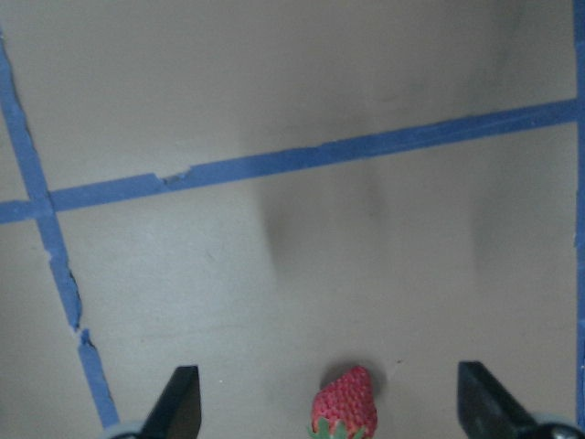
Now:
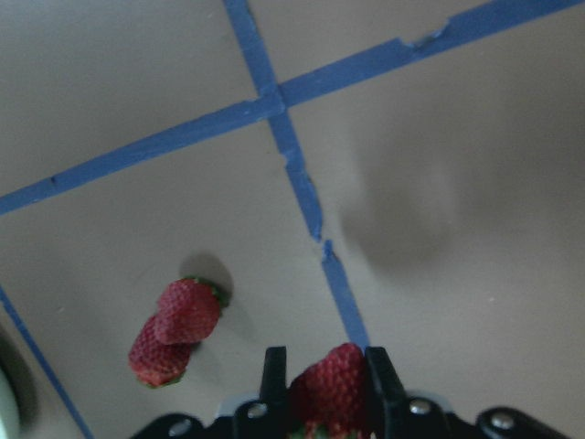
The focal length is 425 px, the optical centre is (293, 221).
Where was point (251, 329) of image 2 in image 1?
[1, 416]
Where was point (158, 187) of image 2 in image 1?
out of view
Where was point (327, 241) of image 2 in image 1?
[85, 330]
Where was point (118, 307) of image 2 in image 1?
out of view
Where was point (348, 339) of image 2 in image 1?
[100, 421]
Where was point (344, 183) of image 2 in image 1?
[103, 280]
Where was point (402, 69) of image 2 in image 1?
[155, 197]
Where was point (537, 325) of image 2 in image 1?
[255, 401]
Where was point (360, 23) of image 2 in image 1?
[123, 157]
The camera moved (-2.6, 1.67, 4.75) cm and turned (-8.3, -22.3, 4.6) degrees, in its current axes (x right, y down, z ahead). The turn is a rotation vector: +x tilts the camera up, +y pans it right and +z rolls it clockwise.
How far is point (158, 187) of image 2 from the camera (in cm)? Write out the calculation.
In image 1: out of view, so can't triangulate
Estimated depth ≈ 20.5 cm
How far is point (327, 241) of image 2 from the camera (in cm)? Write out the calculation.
In image 1: (85, 330)
Lens distortion: small
Corrected for the turn = (85, 330) rotated by (8.3, 22.3, -4.6) degrees = (273, 267)
Disparity in x = 273 - 327 = -54 px
Pixels from centre = 273 - 293 = -20 px
Depth = (focal length · move right - pixels from centre · move ahead) / disparity = (425 · (-2.6) - (-20) · 4.75) / (-54) = (-1105 - (-95)) / (-54) = -1010 / (-54) = 18.7 cm
